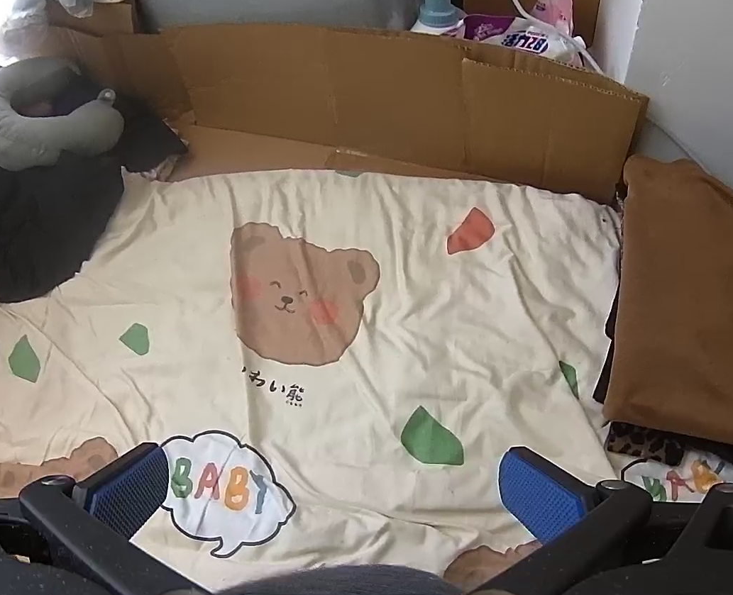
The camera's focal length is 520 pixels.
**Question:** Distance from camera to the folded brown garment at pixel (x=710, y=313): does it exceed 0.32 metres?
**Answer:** Yes.

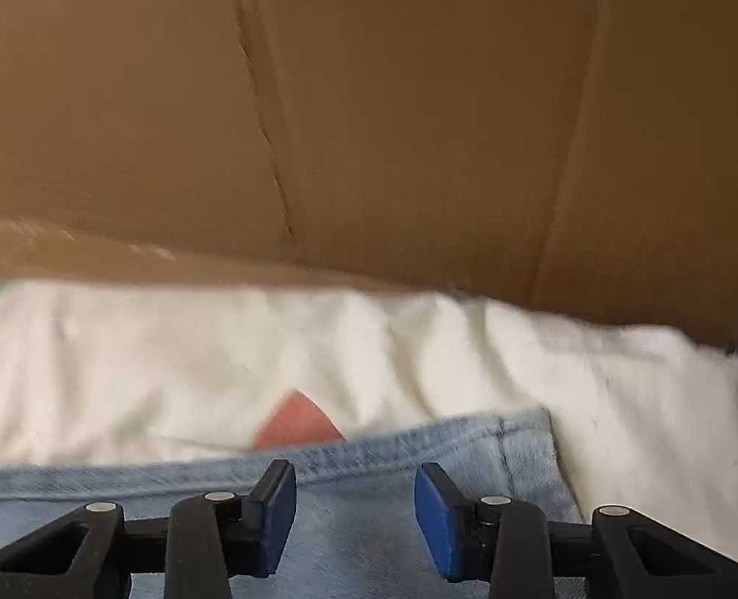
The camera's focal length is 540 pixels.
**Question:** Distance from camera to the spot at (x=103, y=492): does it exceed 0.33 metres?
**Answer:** No.

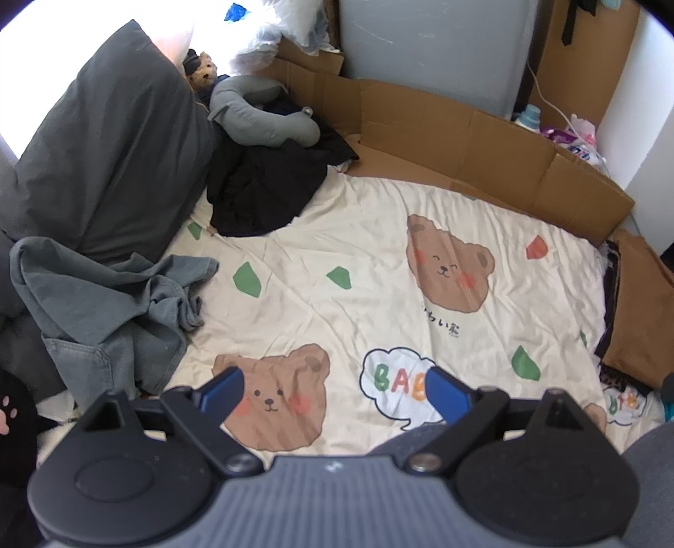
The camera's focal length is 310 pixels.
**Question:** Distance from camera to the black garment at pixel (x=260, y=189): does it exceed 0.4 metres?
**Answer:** Yes.

